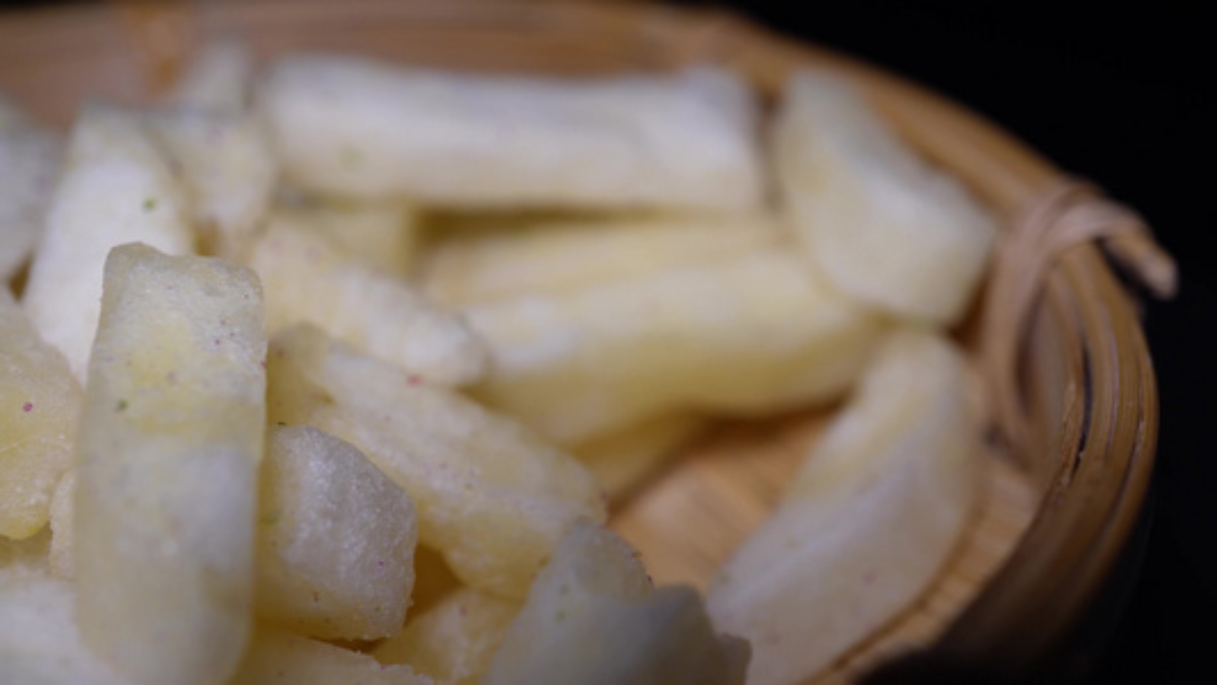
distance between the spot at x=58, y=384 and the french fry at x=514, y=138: 0.055 m.
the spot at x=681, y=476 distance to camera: 0.175 m.
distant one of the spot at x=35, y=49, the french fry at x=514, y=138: The spot at x=35, y=49.
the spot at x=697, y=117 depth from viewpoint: 0.168 m.
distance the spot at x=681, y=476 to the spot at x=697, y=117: 0.038 m.
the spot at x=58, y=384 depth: 0.122 m.
